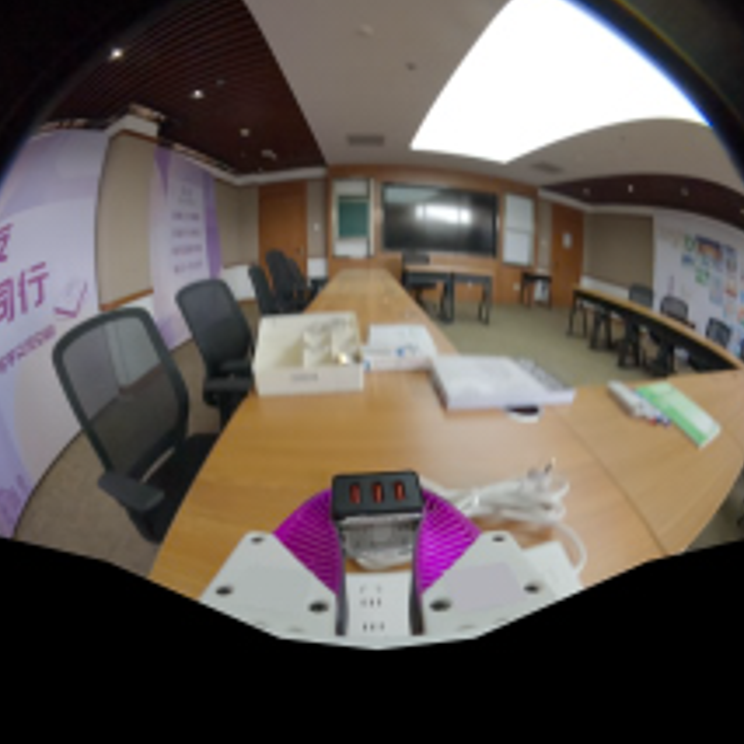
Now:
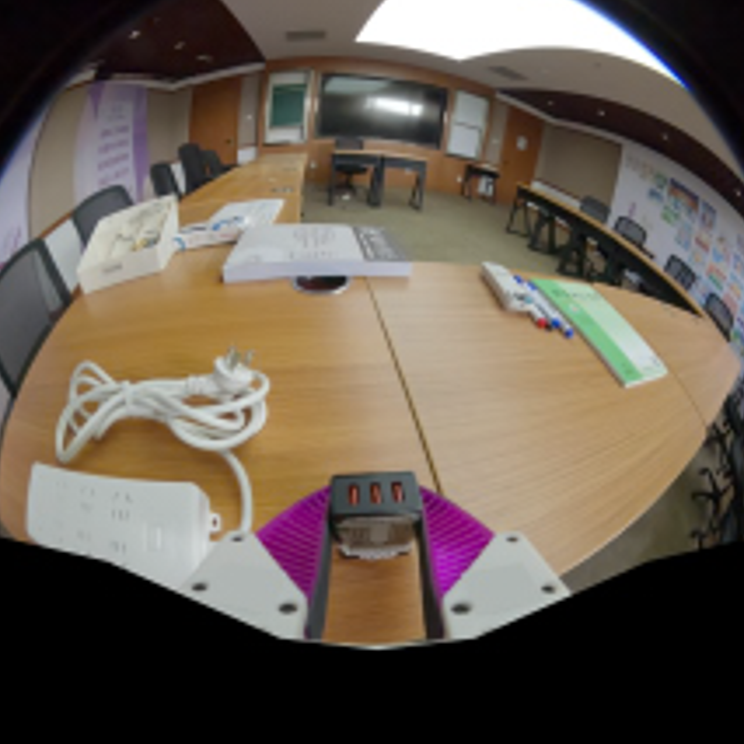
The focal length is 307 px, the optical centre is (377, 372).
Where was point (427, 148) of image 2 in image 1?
[484, 258]
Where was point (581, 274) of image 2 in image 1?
[638, 363]
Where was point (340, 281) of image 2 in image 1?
[535, 408]
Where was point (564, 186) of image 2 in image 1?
[610, 277]
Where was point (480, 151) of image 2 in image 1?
[532, 256]
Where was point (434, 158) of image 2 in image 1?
[494, 269]
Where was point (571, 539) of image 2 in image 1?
[693, 527]
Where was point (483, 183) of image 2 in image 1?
[539, 288]
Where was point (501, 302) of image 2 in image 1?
[628, 411]
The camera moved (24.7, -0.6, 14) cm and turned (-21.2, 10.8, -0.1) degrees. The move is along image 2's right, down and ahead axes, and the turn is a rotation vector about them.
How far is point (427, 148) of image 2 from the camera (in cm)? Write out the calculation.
In image 1: (484, 258)
Lens distortion: too large to triangulate
Estimated depth ≈ 443.5 cm
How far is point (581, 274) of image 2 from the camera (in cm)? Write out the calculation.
In image 1: (638, 363)
Lens distortion: too large to triangulate
Estimated depth ≈ 293.6 cm
